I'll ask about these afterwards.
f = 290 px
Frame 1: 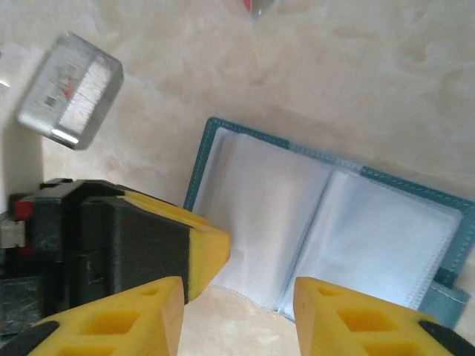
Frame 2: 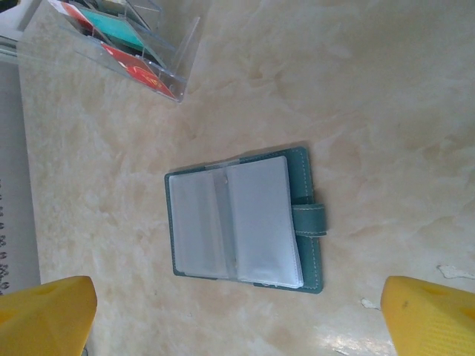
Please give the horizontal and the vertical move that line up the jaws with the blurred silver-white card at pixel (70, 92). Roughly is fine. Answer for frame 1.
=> 3 inches to the left; 2 inches up
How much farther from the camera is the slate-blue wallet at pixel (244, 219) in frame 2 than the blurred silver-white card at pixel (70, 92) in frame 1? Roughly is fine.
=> 5 inches
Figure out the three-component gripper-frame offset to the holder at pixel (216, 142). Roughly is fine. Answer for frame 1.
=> 1 inch to the left; 0 inches up; 5 inches forward
